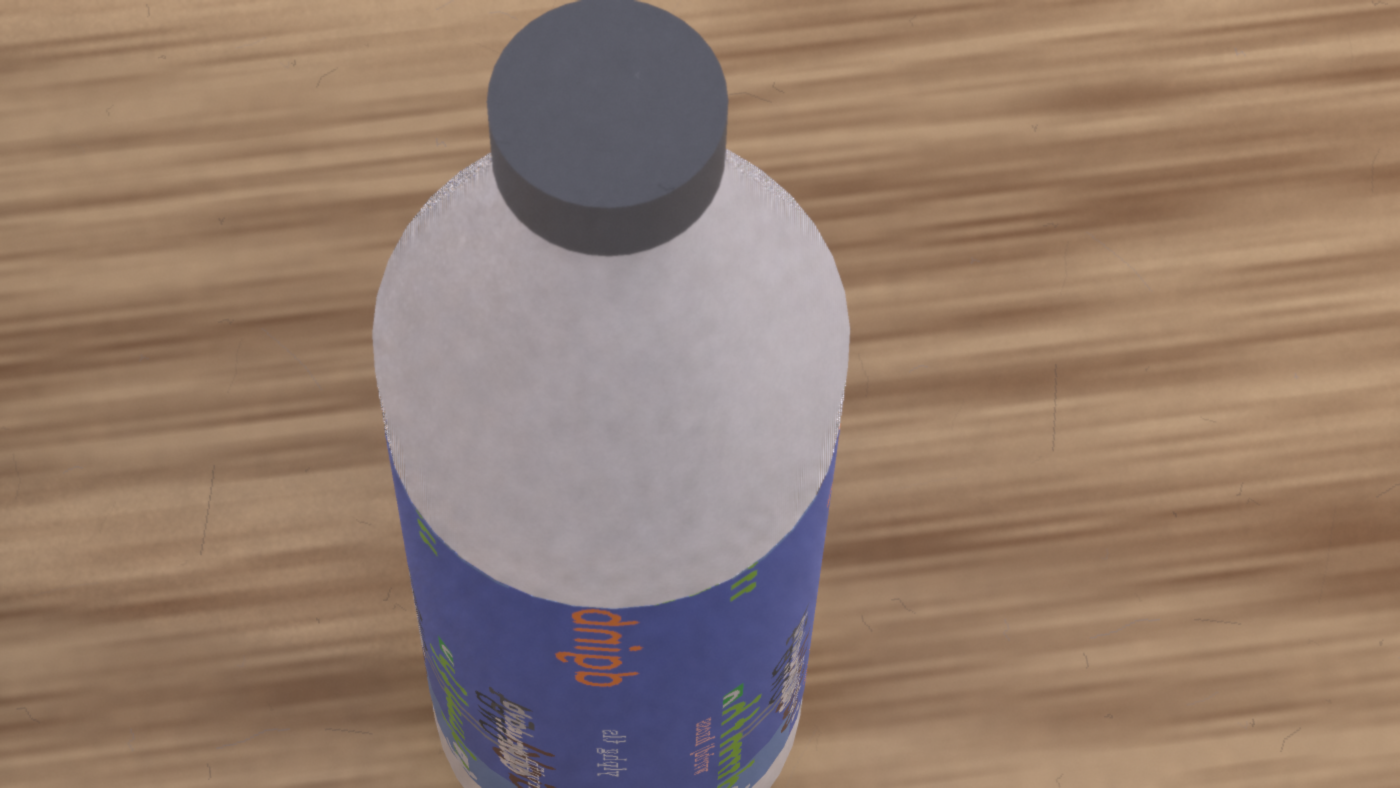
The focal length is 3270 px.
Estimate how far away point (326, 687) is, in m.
0.60
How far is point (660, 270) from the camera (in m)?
0.42
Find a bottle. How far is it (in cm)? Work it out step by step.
Location: (612, 422)
Edge pixels: (379, 394), (843, 394)
Apparent span = 843 − 379 = 464 px
Physical span ≈ 6.5 cm
Depth = focal length × physical span ÷ apparent span = 3270 × 6.5 ÷ 464 = 45.8 cm
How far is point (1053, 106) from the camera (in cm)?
65.4
